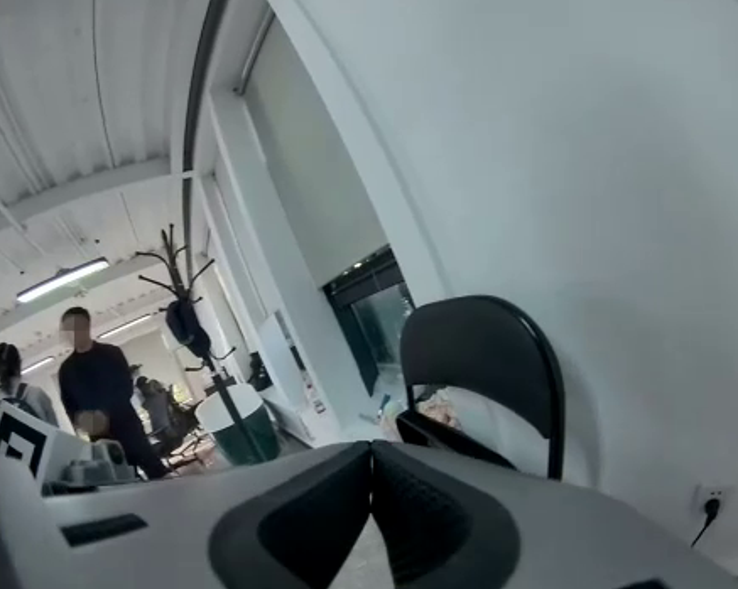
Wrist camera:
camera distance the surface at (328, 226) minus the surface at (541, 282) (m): 0.69
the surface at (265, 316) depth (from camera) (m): 1.96
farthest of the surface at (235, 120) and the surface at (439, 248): surface at (235, 120)
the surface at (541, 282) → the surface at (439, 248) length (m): 0.21
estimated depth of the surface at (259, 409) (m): 2.06
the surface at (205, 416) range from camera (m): 2.08
